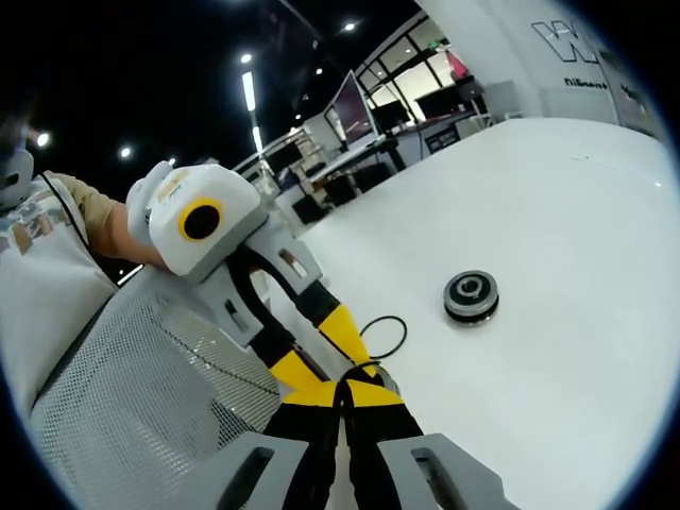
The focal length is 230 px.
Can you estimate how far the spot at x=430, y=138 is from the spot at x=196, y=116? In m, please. Approximately 2.921 m
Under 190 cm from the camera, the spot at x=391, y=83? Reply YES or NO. NO
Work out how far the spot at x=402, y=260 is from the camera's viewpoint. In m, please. Approximately 0.250 m
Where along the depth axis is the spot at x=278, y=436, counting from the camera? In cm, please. Approximately 5.5 cm
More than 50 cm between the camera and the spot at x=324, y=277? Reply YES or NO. NO
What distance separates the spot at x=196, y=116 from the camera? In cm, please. Approximately 200.6 cm
